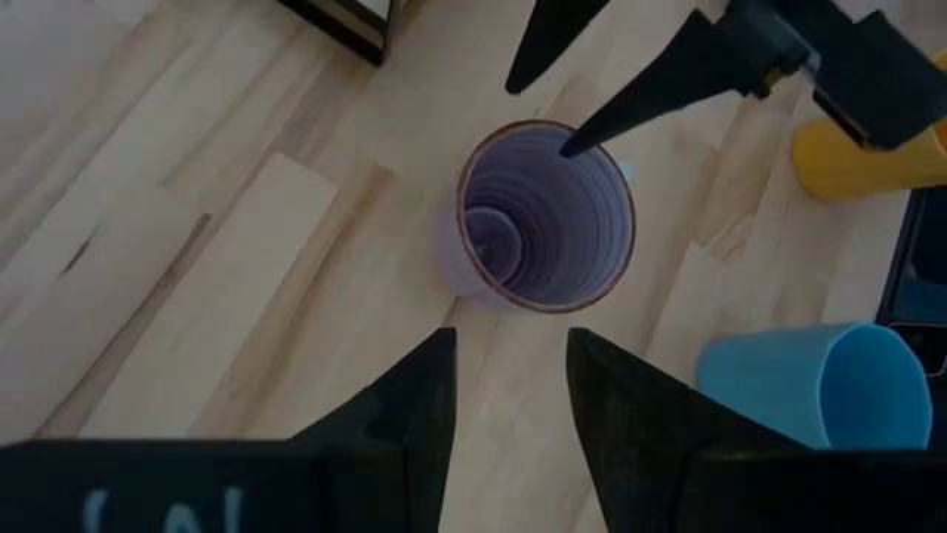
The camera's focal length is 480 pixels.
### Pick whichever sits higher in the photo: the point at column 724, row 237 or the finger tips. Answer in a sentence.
The point at column 724, row 237 is higher in the photo.

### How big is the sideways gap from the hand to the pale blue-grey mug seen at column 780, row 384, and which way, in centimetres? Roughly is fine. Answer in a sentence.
The sideways correction needed to align the end effector with the pale blue-grey mug seen at column 780, row 384 is 16cm to the right.

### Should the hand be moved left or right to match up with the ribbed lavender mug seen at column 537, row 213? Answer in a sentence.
To reach the ribbed lavender mug seen at column 537, row 213, the hand has to go right.

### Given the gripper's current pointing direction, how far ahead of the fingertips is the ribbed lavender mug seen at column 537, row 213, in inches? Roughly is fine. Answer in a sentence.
Along the gripper's pointing direction, the ribbed lavender mug seen at column 537, row 213 lies ahead of the fingertips by 7in.

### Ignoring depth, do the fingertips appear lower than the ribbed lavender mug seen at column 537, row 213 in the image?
Yes.

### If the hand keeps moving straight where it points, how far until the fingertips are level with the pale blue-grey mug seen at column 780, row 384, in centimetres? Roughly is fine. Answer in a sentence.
The approach depth from the fingertips to the pale blue-grey mug seen at column 780, row 384 is about 14cm.

